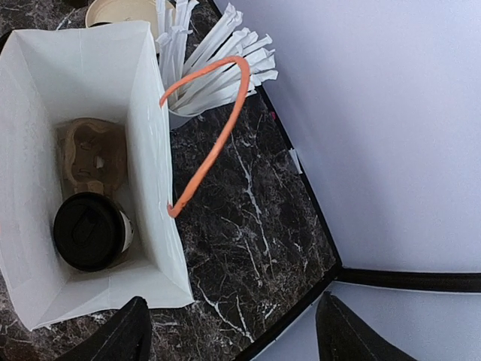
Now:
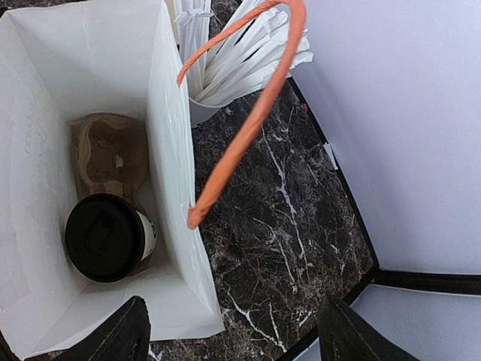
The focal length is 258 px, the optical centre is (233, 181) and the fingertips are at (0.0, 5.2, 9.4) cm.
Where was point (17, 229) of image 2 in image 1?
[19, 222]
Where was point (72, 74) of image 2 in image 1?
[64, 85]
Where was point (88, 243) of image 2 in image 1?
[75, 236]
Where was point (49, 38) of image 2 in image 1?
[49, 55]
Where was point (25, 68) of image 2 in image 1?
[25, 80]
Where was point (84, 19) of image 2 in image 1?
[81, 41]
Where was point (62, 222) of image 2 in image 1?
[50, 218]
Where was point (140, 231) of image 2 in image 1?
[121, 226]
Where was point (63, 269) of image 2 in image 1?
[53, 259]
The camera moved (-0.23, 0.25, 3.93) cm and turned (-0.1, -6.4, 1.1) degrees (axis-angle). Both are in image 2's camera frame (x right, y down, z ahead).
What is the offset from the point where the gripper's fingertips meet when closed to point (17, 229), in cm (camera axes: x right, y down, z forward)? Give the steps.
In image 1: (19, 222)
Lens distortion: large, but it has little effect on this depth
Corrected for the turn = (19, 222) rotated by (0.1, 6.4, -1.1) degrees = (64, 222)
Parallax in x = 64 - 17 = 47 px
Pixels from centre = 64 - 233 = -169 px
Depth = (focal length · move right - pixels from centre · move ahead) / parallax = (258 · (-0.23) - (-169) · 3.93) / 47 = (-59.34 - (-664.17)) / 47 = 604.83 / 47 = 12.9 cm
Right of the camera ≈ -14.5 cm
Down from the camera ≈ 3.3 cm
From the fingertips = (right, down, depth) - fingertips = (-14.5, 3.3, 12.9) - (0.0, 5.2, 9.4) = (-14.5, -1.9, 3.5) cm
Would the fingertips close on that exact spot? no
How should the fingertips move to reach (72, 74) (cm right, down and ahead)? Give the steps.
In image 1: (64, 85)
Lens distortion: too large to triangulate
Depth ≈ 19.3 cm
Right of the camera ≈ -14.9 cm
Down from the camera ≈ -9.9 cm
From the fingertips = (right, down, depth) - fingertips = (-14.9, -9.9, 19.3) - (0.0, 5.2, 9.4) = (-14.9, -15.1, 9.9) cm
Would the fingertips close on that exact spot? no
